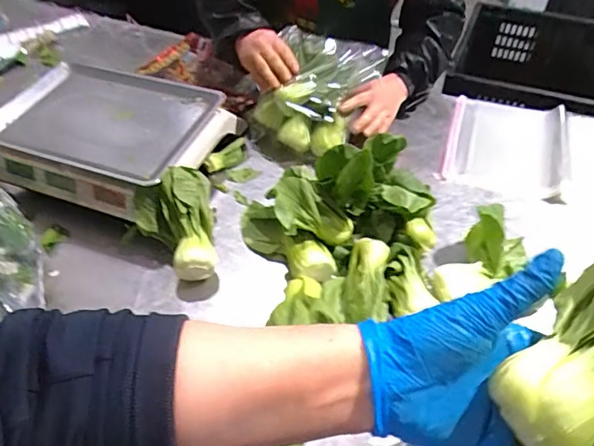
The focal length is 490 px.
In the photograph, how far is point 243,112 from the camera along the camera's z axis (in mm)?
968

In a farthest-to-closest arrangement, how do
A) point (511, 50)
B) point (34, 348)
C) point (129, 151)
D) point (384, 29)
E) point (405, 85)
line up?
1. point (511, 50)
2. point (384, 29)
3. point (405, 85)
4. point (129, 151)
5. point (34, 348)

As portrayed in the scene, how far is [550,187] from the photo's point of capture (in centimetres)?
81.9

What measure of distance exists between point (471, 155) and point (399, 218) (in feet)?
0.793

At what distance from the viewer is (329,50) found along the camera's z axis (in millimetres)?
840

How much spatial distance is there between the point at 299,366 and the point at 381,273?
41.1 cm

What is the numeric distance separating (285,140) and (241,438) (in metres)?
0.668

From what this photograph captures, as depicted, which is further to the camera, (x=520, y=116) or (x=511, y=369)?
(x=520, y=116)

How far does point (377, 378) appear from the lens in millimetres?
281

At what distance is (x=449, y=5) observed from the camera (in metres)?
0.947

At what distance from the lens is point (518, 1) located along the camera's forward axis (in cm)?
228.2

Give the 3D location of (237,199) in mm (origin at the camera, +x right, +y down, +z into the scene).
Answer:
(-101, -39, 832)

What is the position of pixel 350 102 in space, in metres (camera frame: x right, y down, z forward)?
(0.095, -0.211, 0.859)

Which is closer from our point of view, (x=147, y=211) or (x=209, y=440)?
(x=209, y=440)

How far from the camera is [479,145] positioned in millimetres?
886

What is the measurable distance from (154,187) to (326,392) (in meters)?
0.497

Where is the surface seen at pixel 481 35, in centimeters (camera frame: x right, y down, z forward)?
(47.7, -48.6, 127.0)

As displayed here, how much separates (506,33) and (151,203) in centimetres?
107.5

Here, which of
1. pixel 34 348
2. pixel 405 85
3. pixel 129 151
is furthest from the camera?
pixel 405 85

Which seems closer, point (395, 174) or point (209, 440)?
point (209, 440)

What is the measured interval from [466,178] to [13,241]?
71.0 cm

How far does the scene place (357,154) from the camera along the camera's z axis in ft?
2.121

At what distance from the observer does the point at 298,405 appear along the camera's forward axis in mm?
280
